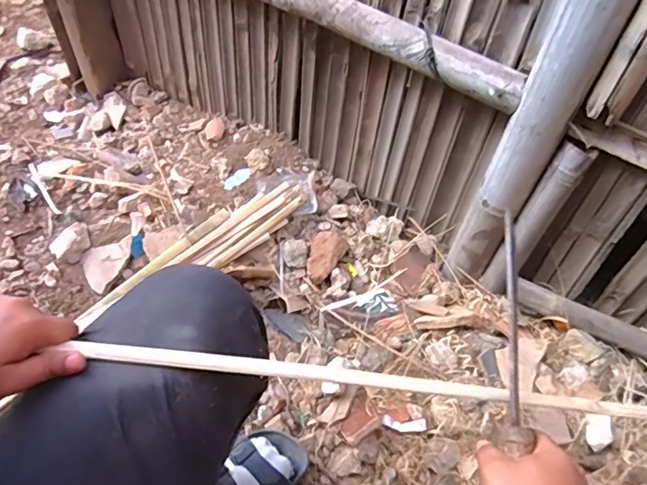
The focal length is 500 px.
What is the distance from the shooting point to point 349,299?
0.895m

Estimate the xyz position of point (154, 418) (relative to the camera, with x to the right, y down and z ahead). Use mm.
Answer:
(-147, 153, 430)

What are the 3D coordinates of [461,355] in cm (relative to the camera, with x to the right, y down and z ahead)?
(23.7, 19.4, 85.0)

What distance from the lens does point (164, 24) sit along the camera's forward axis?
41.61 inches

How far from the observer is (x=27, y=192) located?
1.043m

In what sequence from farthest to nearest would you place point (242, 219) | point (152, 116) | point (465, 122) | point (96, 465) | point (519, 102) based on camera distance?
1. point (152, 116)
2. point (242, 219)
3. point (465, 122)
4. point (519, 102)
5. point (96, 465)

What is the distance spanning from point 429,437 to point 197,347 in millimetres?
493

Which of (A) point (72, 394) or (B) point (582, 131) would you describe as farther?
(B) point (582, 131)

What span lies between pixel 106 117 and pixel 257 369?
36.32 inches

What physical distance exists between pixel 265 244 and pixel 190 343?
1.618 ft

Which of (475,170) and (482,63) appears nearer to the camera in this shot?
(482,63)

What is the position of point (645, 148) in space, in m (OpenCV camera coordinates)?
(0.447, -0.131, 0.686)

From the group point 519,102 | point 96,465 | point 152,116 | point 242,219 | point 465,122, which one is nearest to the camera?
point 96,465

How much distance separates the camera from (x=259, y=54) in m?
0.968

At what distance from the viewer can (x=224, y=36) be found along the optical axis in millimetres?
982

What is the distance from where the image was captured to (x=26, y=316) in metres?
0.423

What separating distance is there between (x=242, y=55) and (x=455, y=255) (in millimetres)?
577

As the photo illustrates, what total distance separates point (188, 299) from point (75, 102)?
94.1cm

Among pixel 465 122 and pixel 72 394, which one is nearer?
pixel 72 394

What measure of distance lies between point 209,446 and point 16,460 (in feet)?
0.505

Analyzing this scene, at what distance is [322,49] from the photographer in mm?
882

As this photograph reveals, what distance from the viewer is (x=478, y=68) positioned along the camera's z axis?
0.716 m

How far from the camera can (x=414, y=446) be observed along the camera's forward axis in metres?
0.791
